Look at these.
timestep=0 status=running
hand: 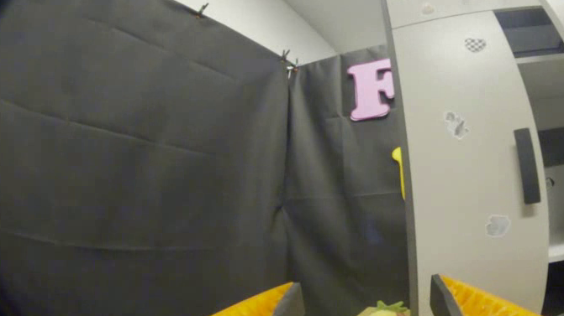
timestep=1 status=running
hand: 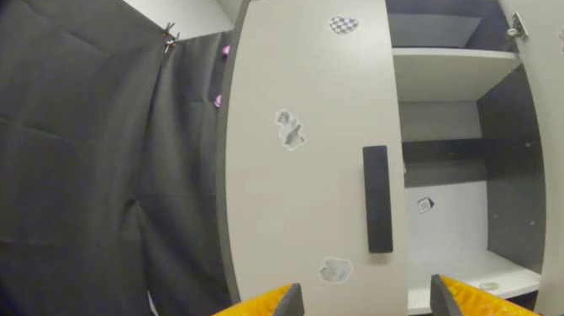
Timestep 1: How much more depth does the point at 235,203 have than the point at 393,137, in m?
about 0.072 m
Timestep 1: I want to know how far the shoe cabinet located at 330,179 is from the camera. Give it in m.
about 0.394 m
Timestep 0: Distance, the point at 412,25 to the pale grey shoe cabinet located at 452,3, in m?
about 0.127 m
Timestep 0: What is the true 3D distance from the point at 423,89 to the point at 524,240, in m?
about 0.384 m
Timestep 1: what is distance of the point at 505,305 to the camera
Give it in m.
about 0.068 m
